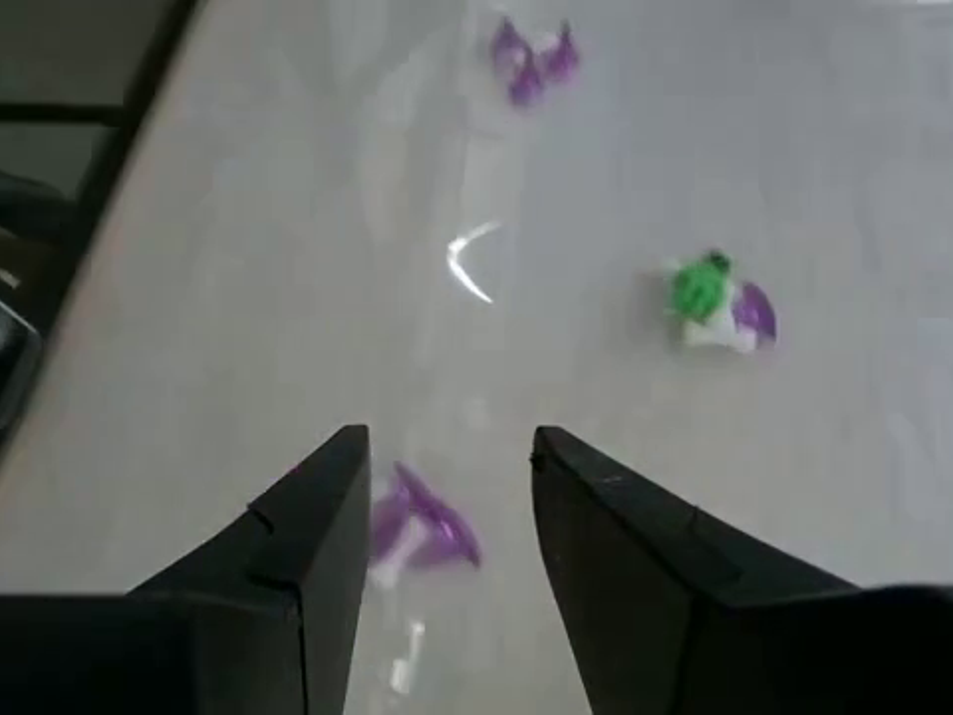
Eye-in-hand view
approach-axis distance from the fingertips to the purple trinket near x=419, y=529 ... 80 mm
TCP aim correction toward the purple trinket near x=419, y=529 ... Left by 6 mm, down by 71 mm
